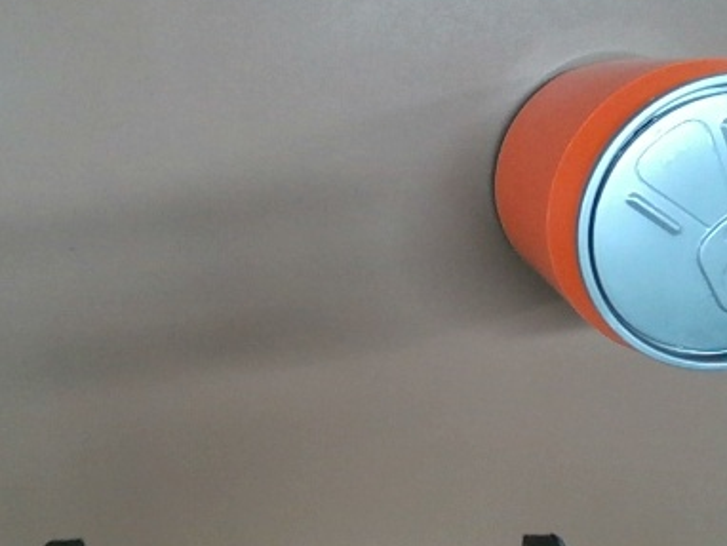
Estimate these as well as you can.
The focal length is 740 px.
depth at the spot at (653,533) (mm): 680
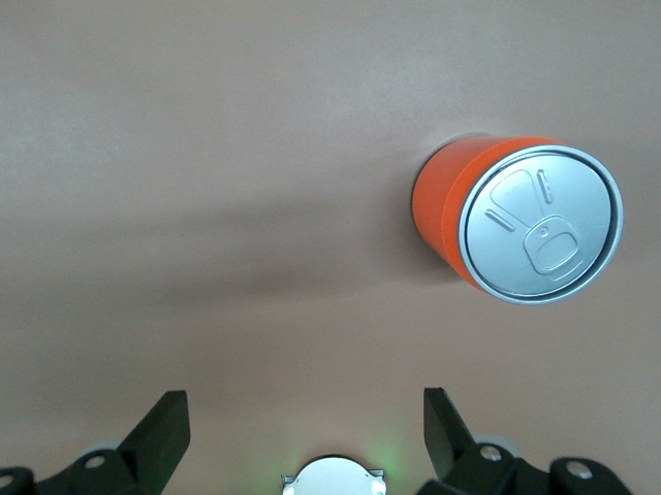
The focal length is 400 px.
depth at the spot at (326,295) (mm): 634
